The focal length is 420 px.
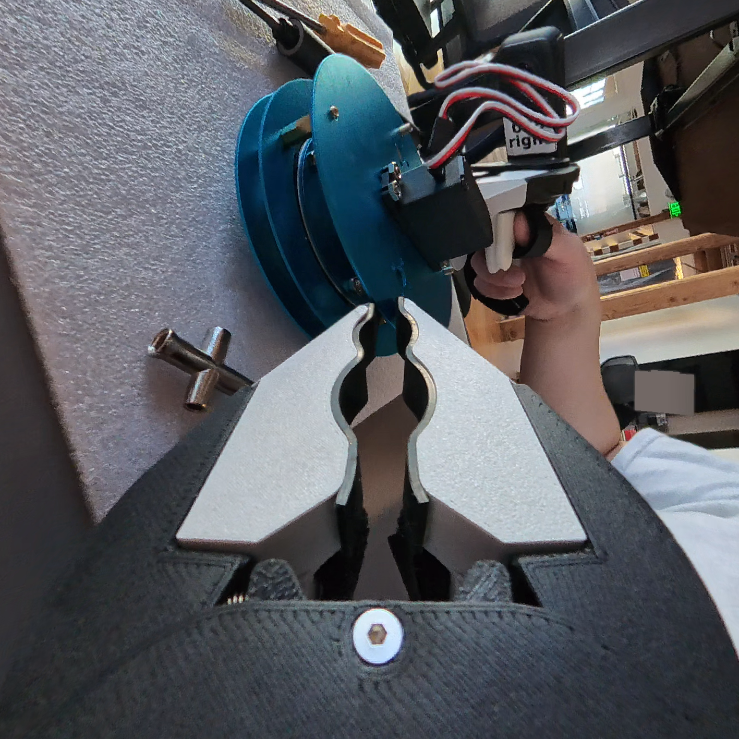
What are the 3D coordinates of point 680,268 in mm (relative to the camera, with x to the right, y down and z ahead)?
(3656, -1202, 4669)

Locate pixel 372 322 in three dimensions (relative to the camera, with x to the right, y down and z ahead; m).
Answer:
(0.001, -0.014, 0.122)

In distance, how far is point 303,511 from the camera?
71mm

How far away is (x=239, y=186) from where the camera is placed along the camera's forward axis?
0.14m

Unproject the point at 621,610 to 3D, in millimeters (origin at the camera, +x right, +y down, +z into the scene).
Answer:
(34, 32, 56)

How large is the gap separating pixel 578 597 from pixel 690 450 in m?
0.38

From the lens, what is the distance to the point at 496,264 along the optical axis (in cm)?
26.3

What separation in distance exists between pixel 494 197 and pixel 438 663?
0.752ft

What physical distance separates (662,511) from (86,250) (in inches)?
14.81

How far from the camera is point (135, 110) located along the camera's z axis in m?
0.13

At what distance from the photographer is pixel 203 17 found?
0.514 feet

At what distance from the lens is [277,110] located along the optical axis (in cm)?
14.2

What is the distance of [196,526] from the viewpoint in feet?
0.23

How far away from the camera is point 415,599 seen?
0.21 meters

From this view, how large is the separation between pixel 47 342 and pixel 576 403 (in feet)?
1.20

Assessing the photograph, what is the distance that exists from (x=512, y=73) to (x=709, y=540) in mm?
306

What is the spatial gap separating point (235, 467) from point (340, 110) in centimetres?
12.3

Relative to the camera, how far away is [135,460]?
11.2 centimetres
